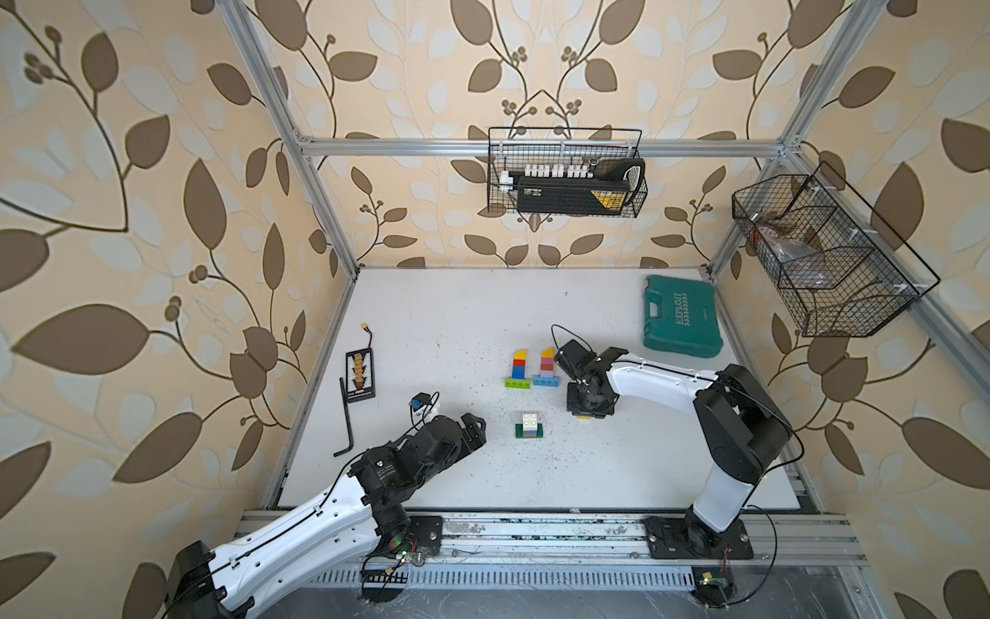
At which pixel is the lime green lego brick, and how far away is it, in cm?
(509, 383), 95.9 cm
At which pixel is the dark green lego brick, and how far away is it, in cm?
(540, 433), 88.3 cm
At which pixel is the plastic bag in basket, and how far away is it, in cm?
(803, 255), 69.7 cm
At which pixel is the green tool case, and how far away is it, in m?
(680, 315), 1.040 m
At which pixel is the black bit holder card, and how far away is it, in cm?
(359, 365), 99.2 cm
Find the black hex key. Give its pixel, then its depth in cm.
(344, 400), 94.2 cm
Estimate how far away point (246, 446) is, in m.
0.79
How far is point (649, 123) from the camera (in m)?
0.90
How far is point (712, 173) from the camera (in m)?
1.00
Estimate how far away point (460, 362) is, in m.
1.01
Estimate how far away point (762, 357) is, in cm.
106.4
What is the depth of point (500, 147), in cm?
91.4
